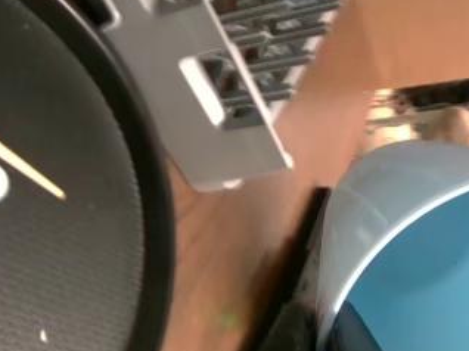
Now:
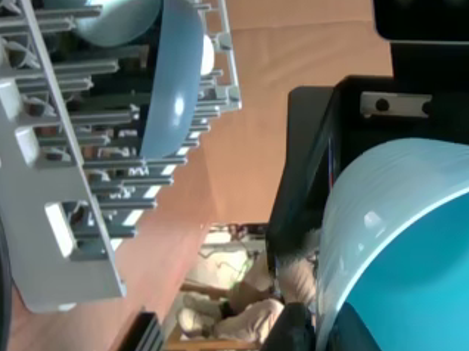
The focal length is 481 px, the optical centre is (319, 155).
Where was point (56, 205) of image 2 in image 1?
[192, 61]
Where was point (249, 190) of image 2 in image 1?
[417, 48]
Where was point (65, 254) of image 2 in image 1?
[216, 122]
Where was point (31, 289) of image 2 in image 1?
[191, 167]
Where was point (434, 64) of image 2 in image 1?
out of view
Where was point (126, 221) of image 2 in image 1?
[282, 82]
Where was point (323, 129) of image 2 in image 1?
out of view
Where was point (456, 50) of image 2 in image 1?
out of view
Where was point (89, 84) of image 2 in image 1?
out of view
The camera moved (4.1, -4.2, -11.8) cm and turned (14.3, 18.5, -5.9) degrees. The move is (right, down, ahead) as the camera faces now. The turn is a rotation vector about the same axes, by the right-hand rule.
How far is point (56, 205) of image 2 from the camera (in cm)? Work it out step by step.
Match in image 1: (192, 61)
Lens distortion: small
Corrected for the turn = (192, 61) rotated by (-14.3, -18.5, 5.9) degrees = (14, 155)
Shift in y = 155 − 205 = -50 px
Pixels from centre = 155 − 155 = 0 px
Depth = (focal length × move down − pixels from centre × move ahead) / shift = (481 × (-4.2) − 0 × (-11.8)) / (-50) = (-2020.2 − 0) / (-50) = -2020.2 / (-50) = 40.4 cm
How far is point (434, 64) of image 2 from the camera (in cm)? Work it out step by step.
Match in image 1: out of view, so can't triangulate
Depth ≈ 19.5 cm
